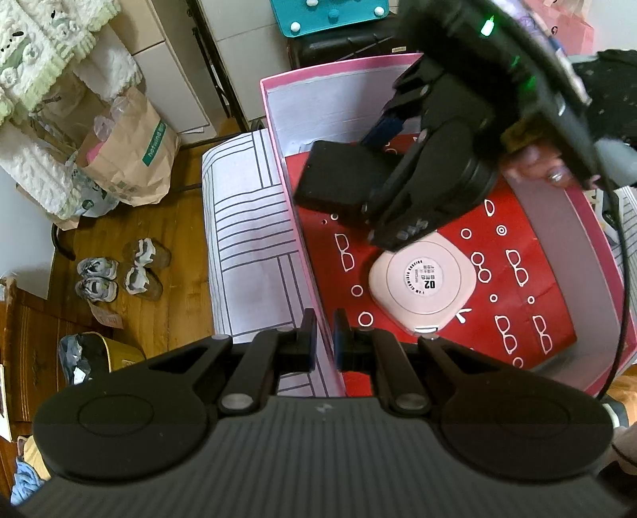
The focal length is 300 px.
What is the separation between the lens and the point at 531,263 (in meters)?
0.211

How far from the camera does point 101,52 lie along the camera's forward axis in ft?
1.895

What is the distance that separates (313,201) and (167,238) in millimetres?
1013

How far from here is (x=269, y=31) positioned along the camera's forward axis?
2.356ft

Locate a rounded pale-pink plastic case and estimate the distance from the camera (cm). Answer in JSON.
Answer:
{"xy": [421, 288], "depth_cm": 20.3}

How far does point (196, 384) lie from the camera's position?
0.062 m

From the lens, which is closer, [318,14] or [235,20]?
[318,14]

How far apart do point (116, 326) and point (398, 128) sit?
1.112m

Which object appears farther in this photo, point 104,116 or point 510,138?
point 104,116

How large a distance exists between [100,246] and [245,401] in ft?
4.623

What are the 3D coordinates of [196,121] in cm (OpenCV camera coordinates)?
(-52.7, -51.9, 108.8)

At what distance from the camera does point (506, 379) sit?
0.189 ft

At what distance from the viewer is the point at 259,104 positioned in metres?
1.003

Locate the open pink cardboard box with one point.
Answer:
[278, 159]

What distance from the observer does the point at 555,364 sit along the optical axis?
6.97 inches

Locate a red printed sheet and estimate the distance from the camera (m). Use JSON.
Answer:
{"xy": [525, 311], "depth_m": 0.199}

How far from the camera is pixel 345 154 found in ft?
0.762

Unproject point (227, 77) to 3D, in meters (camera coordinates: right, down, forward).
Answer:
(-0.320, -0.571, 0.860)

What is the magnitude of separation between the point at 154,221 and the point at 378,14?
109.8 centimetres
